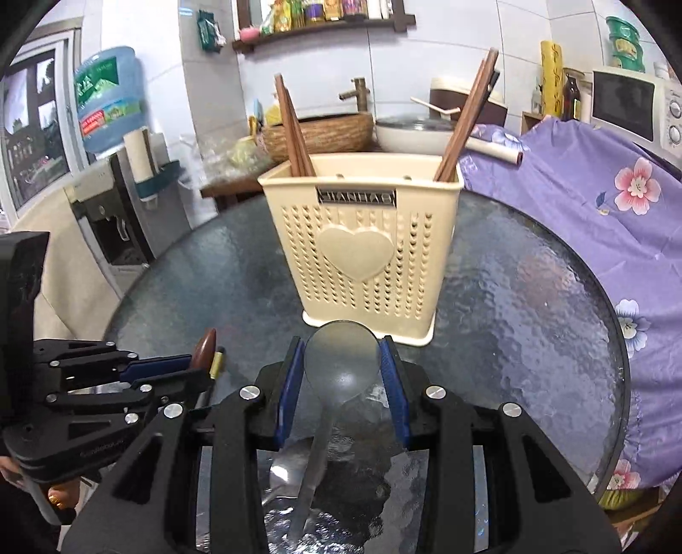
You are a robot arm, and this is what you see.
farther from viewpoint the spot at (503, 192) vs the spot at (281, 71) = spot at (281, 71)
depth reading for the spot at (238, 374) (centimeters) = 23
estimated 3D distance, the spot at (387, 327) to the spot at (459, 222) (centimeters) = 28
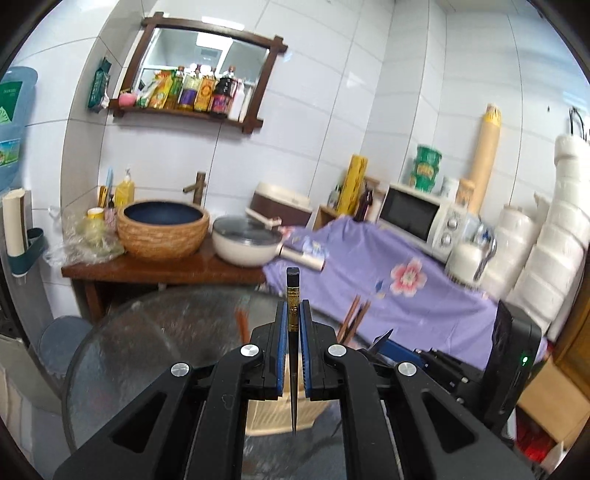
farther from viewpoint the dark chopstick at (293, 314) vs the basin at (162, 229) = basin
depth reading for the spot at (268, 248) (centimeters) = 83
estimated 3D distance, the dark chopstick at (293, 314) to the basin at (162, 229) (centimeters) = 67
